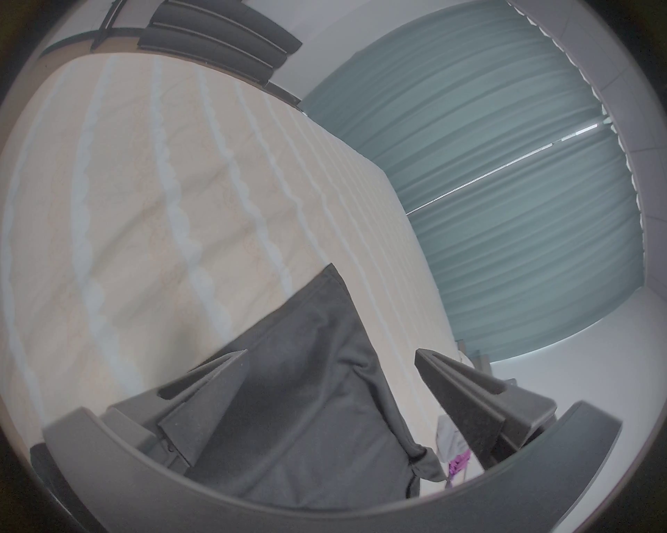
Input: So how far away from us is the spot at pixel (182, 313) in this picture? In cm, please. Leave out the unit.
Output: 9.8
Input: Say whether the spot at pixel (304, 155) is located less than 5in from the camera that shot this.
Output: nope
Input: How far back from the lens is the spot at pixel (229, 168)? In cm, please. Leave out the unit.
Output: 16.8
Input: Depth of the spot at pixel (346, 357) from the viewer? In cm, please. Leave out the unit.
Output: 19.7
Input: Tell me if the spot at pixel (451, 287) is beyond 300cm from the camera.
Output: nope
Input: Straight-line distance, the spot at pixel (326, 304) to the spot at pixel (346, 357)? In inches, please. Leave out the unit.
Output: 2.7
